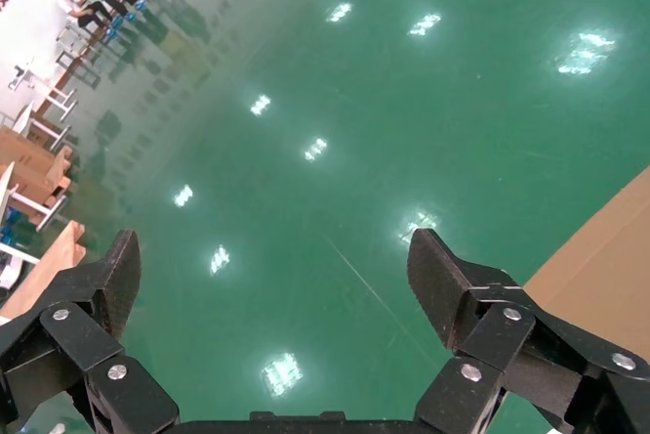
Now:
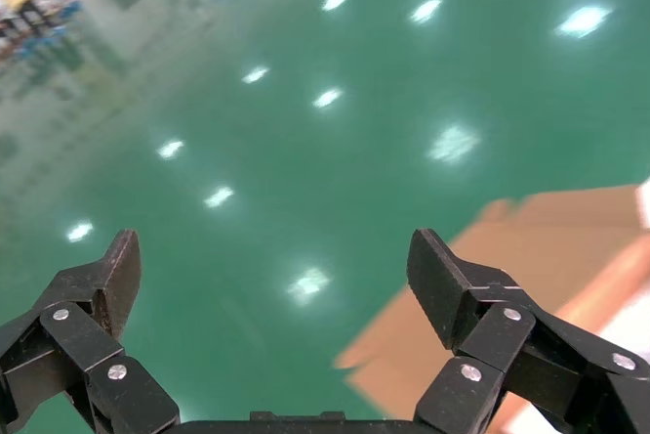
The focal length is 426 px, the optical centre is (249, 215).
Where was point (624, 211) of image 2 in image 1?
out of view
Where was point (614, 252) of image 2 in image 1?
out of view
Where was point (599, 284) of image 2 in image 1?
out of view
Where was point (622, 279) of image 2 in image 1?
out of view
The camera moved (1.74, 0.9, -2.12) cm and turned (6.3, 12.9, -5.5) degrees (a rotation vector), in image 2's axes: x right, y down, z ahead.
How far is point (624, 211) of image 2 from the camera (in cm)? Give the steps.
Same point in image 1: out of view, so can't triangulate
Depth ≈ 39.0 cm
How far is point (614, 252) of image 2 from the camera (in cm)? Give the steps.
Same point in image 1: out of view, so can't triangulate
Depth ≈ 36.2 cm
